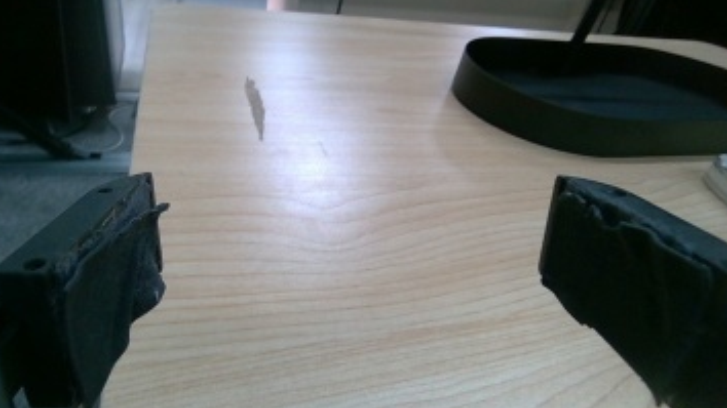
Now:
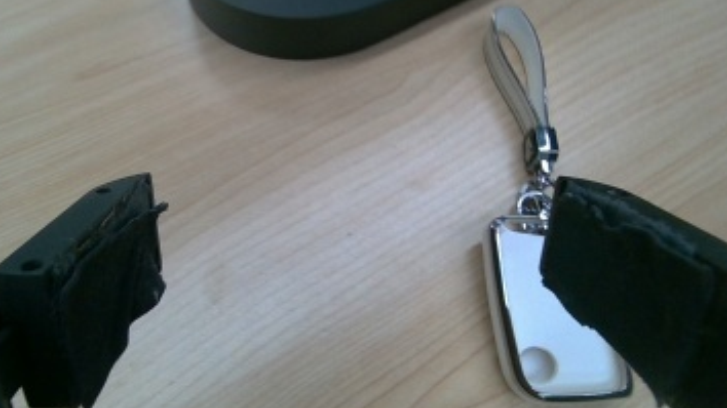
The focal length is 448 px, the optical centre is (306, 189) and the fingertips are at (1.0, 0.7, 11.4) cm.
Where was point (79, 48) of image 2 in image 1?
[378, 97]
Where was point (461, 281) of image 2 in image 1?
out of view
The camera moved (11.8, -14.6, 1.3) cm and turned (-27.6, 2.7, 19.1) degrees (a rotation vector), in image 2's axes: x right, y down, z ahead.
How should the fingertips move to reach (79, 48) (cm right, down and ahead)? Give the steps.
Match in image 1: (378, 97)
Lens distortion: small
With the camera's turn undone = (378, 97) rotated by (27.6, -2.7, -19.1) degrees = (287, -193)
Disparity in y = -193 − 48 = -241 px
Pixels from centre = -193 − 189 = -382 px
Depth = (focal length × move down − pixels from centre × move ahead) / disparity = (448 × (-14.6) − (-382) × 1.3) / (-241) = (-6540.8 − (-496.6)) / (-241) = -6044.2 / (-241) = 25.1 cm
Right of the camera ≈ -12.9 cm
Down from the camera ≈ -8.0 cm
From the fingertips = (right, down, depth) − fingertips = (-12.9, -8.0, 25.1) − (1.0, 0.7, 11.4) = (-13.9, -8.7, 13.7) cm
Is that point where the fingertips would close? no
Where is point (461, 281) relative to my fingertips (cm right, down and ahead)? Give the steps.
Match in image 1: out of view, so can't triangulate
Depth by eye ≈ 18.3 cm
Right of the camera = (x − centre x) × depth / focal length = (461 − 306) × 18.3 / 448 = 6.3 cm
Down from the camera = (y − centre y) × depth / focal length = (281 − 189) × 18.3 / 448 = 3.8 cm
From the fingertips = (right, down, depth) − fingertips = (6.3, 3.8, 18.3) − (1.0, 0.7, 11.4) = (5.3, 3.1, 6.9) cm
Is that point where the fingertips would close? no
